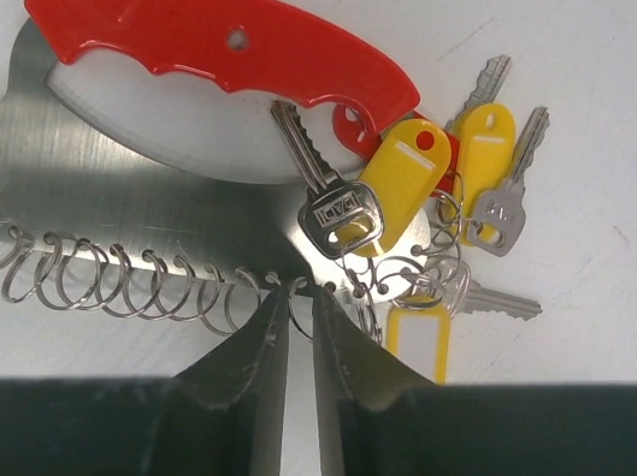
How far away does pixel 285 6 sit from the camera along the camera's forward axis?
0.135 metres

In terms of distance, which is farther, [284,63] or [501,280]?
[501,280]

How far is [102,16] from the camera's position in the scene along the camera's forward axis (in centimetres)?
12.9

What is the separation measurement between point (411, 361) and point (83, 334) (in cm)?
11.4

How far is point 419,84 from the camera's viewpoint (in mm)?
156

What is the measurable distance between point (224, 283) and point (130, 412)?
0.403ft

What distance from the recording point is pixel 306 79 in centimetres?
14.0

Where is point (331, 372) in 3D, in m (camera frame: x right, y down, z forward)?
(0.002, 0.024, 0.084)

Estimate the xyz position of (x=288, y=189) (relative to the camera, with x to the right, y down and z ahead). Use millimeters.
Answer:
(-10, -15, 149)

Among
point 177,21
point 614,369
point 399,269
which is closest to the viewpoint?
point 177,21

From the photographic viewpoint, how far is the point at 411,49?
0.153 metres

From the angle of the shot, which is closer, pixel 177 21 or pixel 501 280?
pixel 177 21

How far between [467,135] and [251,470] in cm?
12.7

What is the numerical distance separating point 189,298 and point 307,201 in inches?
2.00

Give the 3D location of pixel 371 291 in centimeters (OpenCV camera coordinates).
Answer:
(1.8, 1.8, 16.2)

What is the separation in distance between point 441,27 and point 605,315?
0.421 ft

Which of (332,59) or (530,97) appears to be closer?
(332,59)

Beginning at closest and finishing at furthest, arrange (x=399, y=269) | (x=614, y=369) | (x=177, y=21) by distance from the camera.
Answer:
(x=177, y=21), (x=399, y=269), (x=614, y=369)

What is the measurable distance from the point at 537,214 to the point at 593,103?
0.142ft

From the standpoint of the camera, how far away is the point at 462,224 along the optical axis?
0.533 feet

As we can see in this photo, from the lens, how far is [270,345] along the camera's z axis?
0.095m

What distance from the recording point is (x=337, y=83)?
0.142 m

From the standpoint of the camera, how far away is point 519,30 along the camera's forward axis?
159 mm
